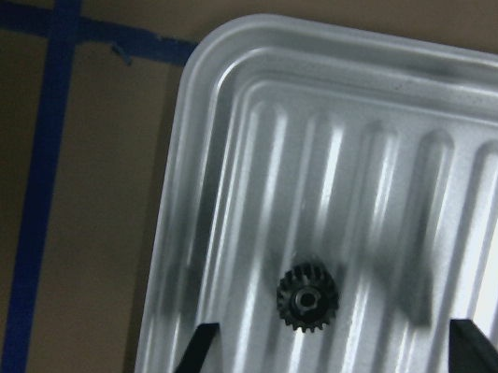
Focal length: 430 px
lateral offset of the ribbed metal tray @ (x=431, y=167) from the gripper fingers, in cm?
3.4 centimetres right, roughly.
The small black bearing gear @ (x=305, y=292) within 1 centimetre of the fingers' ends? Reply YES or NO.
NO
